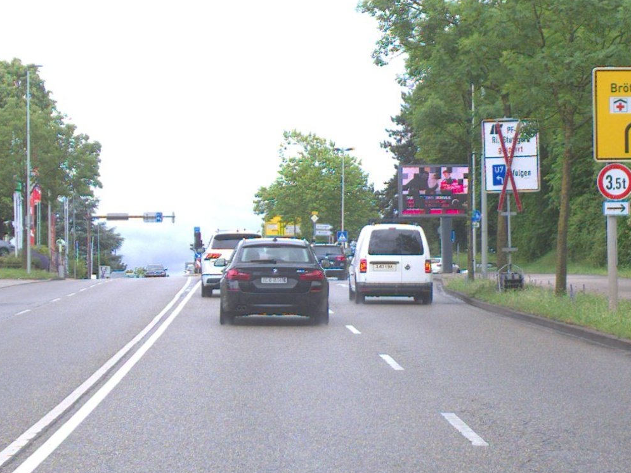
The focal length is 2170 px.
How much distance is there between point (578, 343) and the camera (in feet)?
96.5

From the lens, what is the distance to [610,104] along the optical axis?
34862 millimetres

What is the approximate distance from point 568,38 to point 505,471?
28.7 meters

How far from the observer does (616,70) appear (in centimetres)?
3514

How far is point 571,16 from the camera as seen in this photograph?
42.6m

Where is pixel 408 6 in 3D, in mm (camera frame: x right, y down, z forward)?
(2201, -5387, 51239)

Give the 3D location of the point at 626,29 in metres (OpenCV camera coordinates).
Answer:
(5.71, -3.78, 40.01)

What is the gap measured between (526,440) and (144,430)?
2.94m

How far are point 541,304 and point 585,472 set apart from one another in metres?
26.6

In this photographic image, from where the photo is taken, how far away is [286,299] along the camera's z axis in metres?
35.6

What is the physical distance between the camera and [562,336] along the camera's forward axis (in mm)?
31153

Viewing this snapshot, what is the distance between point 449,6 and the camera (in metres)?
49.4

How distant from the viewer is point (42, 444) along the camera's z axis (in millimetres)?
15496

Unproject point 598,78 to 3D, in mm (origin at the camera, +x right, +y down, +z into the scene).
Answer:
(5192, -2867, 39824)

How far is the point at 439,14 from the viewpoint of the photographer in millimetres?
49397
